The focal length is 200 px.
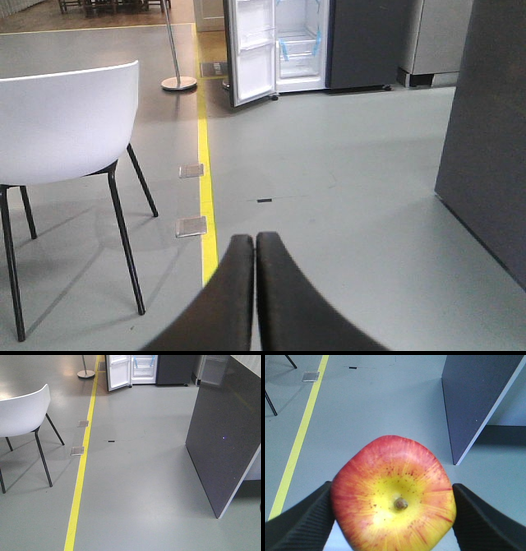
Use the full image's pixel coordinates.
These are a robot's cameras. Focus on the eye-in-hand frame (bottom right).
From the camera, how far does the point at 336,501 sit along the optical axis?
0.11 meters

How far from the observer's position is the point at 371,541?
0.10m

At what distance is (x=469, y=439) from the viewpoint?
100.3 centimetres

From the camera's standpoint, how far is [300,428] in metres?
1.36

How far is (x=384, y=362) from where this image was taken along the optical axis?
67.96 inches

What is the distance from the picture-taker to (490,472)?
3.930 ft

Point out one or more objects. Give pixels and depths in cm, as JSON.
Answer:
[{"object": "apple", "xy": [393, 496], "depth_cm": 11.4}]

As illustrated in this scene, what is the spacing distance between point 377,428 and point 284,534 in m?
1.31

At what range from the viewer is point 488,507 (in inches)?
3.50

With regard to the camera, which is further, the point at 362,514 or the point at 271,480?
the point at 271,480

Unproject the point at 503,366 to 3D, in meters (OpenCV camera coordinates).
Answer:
(0.370, -0.273, 0.690)

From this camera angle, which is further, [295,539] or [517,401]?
[517,401]

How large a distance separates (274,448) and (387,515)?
4.545 feet

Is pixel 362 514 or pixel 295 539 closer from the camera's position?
pixel 295 539

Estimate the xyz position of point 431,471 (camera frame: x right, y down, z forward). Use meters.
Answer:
(0.022, 0.014, 0.118)

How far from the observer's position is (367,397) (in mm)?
1512

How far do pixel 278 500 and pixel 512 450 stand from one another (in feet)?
4.64

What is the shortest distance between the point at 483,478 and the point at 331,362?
148.5 centimetres
